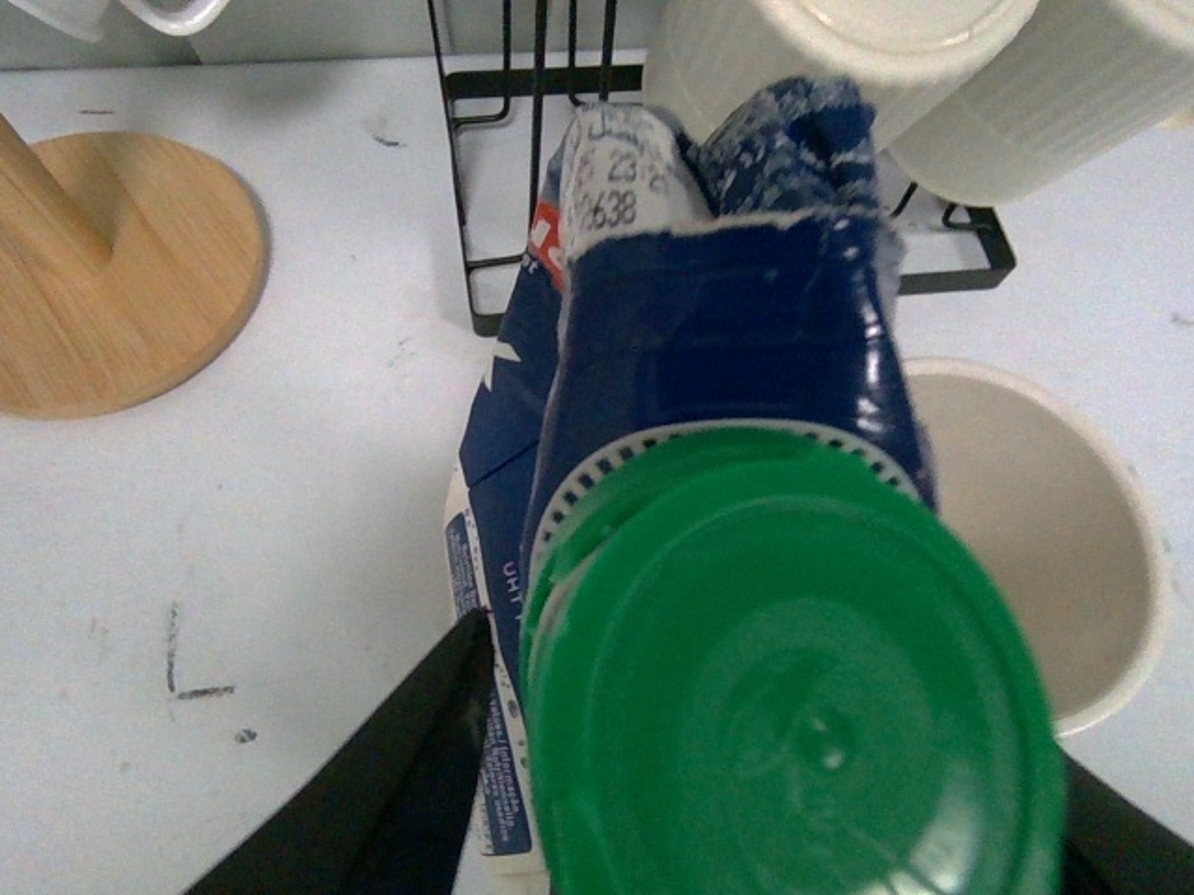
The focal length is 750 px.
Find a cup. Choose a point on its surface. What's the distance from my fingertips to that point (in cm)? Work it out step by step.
Where the fingertips would meet: at (662, 615), depth ≈ 10.2 cm
Cup: at (1038, 493), depth ≈ 20.5 cm
Ahead = object depth - fingertip depth = 20.5 - 10.2 = 10.3 cm
Right of the fingertips ≈ 11.4 cm
Down from the fingertips ≈ -1.2 cm
Straight-line distance = √(ahead² + right² + down²) = √(10.3² + 11.4² + (-1.2)²) = 15.4 cm
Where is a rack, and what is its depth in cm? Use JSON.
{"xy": [519, 79], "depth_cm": 33.3}
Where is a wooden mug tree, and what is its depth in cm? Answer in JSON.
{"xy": [131, 234], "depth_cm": 27.6}
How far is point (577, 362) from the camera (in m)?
0.071
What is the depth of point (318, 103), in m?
0.329
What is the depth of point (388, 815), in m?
0.064
